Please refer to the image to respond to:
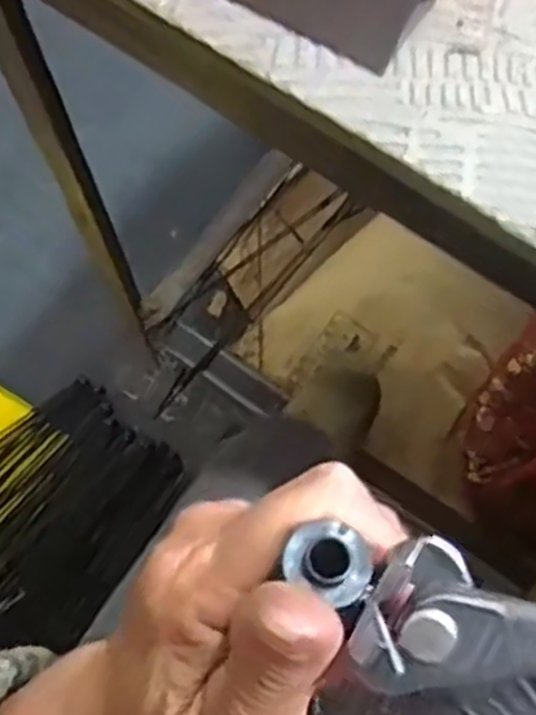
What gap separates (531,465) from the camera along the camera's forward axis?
3.135 feet

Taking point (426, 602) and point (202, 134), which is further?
point (202, 134)

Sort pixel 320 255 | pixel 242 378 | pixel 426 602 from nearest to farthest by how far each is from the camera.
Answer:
1. pixel 426 602
2. pixel 242 378
3. pixel 320 255

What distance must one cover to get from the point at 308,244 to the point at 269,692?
0.984 m

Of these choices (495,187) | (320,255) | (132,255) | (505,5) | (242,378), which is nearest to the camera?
(495,187)

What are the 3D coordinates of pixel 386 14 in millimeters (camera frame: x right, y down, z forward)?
(49, -140, 335)

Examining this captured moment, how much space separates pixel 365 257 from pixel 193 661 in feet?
3.097

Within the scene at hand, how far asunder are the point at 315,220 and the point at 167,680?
989 mm

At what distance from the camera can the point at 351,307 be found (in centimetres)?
105.3

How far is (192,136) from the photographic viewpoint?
3.947 ft

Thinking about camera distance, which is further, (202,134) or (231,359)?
(202,134)

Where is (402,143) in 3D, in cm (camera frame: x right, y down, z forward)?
(5.5, -8.7, 33.1)

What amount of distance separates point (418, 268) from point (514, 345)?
158 millimetres

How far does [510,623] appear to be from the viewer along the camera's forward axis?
0.157 metres

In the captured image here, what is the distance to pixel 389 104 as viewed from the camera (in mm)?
339

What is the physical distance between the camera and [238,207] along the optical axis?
1105mm

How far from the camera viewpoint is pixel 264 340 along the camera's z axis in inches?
41.23

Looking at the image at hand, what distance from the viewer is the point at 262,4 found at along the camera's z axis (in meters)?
0.360

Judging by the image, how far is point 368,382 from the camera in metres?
0.961

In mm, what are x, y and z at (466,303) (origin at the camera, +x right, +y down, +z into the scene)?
(250, -67, 1015)

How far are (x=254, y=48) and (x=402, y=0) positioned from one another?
0.207 feet

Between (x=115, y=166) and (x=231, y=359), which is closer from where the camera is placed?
(x=231, y=359)
